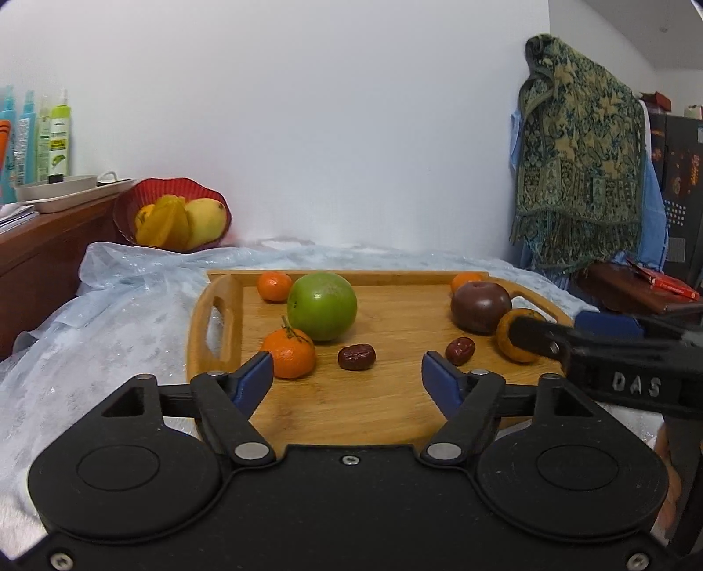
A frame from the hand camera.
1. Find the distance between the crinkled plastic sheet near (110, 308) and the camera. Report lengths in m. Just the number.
0.293
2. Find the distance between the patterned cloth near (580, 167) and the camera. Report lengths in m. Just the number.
0.690
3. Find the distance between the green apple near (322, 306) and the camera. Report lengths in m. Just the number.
0.258
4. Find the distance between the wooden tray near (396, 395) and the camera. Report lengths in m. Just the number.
0.226
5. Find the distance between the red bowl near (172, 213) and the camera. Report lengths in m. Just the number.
0.425
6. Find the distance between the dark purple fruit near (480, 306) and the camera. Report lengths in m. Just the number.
0.307
